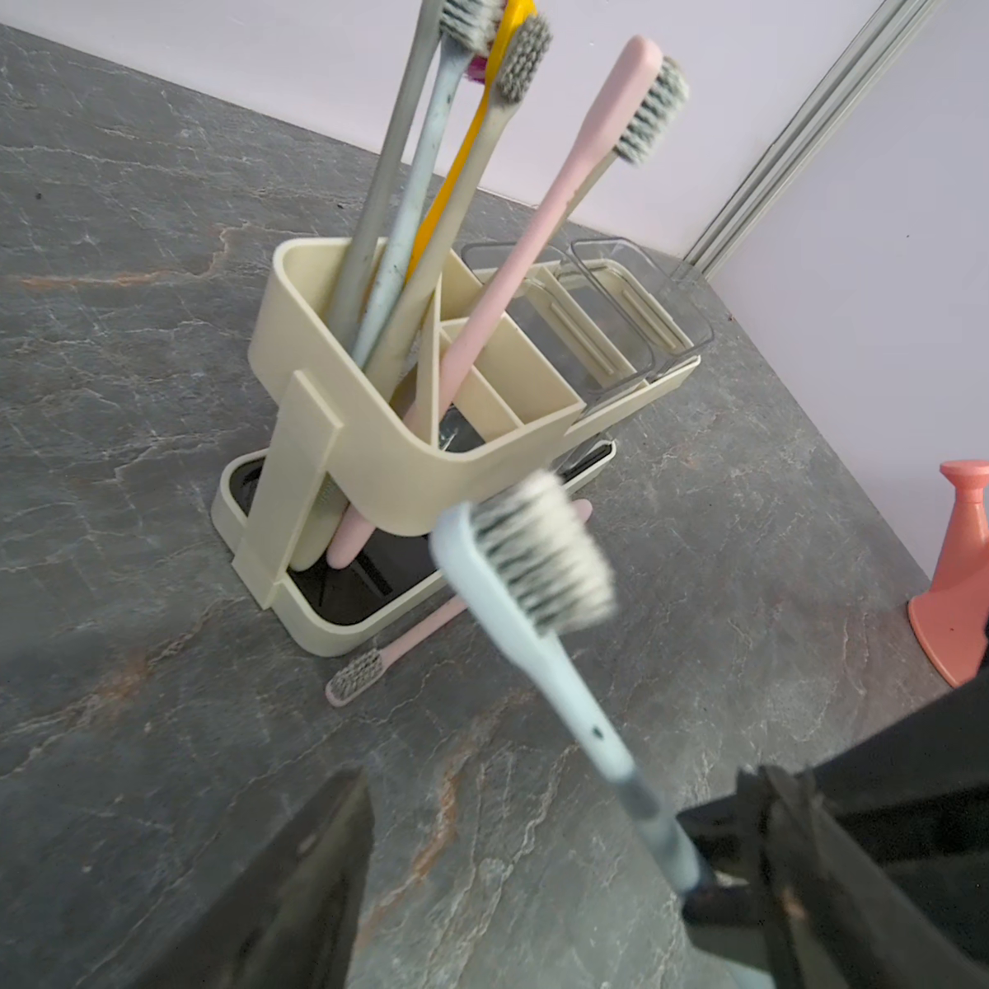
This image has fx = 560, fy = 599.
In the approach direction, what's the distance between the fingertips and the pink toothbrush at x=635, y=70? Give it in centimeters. 7.9
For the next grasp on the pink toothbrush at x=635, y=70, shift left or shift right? right
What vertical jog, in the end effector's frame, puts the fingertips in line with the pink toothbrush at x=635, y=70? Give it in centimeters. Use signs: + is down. -10.9
